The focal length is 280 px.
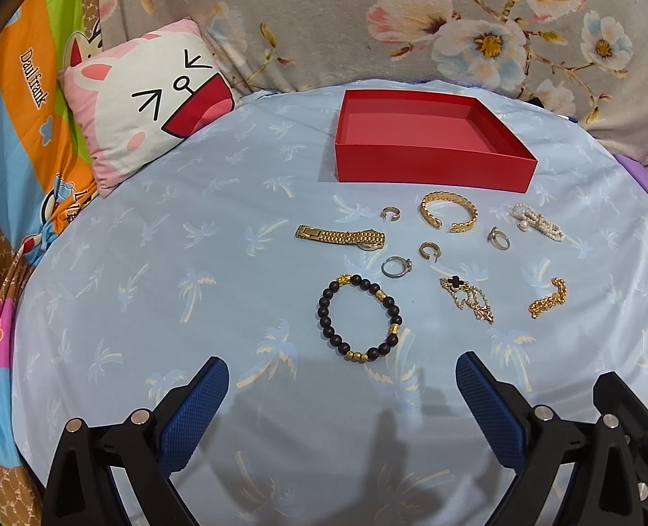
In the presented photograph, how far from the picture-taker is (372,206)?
0.915ft

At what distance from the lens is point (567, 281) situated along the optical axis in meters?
0.189

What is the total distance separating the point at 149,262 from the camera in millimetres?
260

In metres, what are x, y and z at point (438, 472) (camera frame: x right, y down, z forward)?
(0.065, 0.121, 0.118)

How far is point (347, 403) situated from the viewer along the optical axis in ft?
0.514

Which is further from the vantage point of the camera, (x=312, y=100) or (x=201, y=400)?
(x=312, y=100)

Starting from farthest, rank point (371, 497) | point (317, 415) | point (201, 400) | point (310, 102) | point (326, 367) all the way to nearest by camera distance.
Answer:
1. point (310, 102)
2. point (326, 367)
3. point (317, 415)
4. point (371, 497)
5. point (201, 400)

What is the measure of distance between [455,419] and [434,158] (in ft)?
0.820

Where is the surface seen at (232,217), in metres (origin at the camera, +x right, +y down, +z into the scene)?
(-0.100, -0.050, 0.290)

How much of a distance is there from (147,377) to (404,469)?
0.196 meters

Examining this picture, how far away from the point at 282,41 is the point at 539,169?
57.0 cm

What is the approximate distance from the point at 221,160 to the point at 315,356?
34.3 centimetres

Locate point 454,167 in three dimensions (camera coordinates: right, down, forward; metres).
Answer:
(0.143, -0.108, 0.273)

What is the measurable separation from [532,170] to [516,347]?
0.223 metres

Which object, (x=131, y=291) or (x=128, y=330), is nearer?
(x=128, y=330)

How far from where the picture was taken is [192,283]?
0.234m

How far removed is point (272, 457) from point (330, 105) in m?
0.546

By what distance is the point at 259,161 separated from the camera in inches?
14.65

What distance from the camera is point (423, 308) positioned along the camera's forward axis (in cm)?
19.4

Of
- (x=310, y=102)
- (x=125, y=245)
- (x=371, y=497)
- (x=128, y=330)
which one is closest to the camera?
(x=371, y=497)

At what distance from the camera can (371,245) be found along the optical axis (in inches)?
9.26

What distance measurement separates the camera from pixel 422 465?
12.3 cm

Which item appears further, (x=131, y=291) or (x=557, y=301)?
(x=131, y=291)
